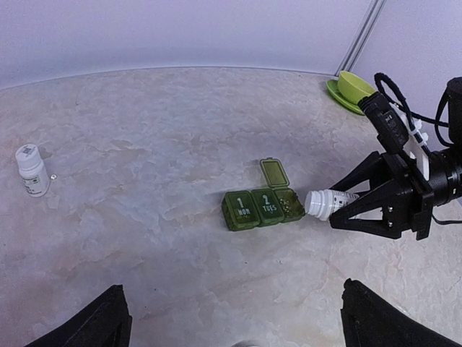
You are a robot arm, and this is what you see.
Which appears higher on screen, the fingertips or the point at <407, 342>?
The fingertips.
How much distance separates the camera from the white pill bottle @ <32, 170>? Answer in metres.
Approximately 0.196 m.
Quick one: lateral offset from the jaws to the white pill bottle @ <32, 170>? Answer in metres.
0.194 m left.
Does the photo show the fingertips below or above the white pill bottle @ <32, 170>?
Below.
